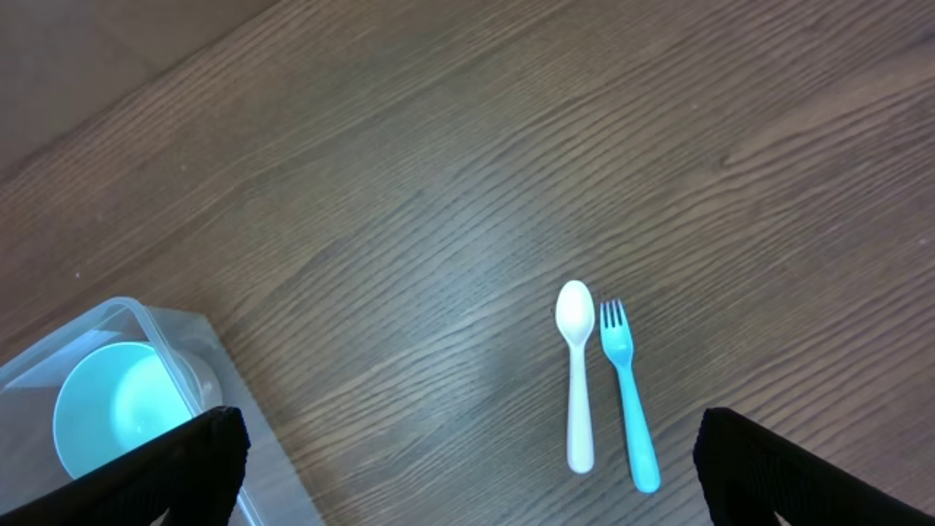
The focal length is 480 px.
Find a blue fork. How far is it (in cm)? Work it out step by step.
Pixel: (615, 328)
Opposite edges: (607, 301), (651, 492)
Size in the image = sqrt((651 - 607)^2 + (492 - 301)^2) = 196 px
Actual size ≈ 15.8 cm
Distance from the camera = focal length * actual size / size in the image = 480 * 15.8 / 196 = 38.7 cm
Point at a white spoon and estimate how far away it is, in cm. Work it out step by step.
Pixel: (576, 306)
Opposite edges: (574, 281), (574, 471)
Size in the image = 471 - 281 = 190 px
Actual size ≈ 15.8 cm
Distance from the camera = focal length * actual size / size in the image = 480 * 15.8 / 190 = 39.9 cm
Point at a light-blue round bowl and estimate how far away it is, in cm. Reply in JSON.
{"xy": [119, 403], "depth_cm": 42.2}
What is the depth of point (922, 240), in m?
0.393
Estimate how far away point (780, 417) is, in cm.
38.7
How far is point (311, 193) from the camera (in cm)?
45.7
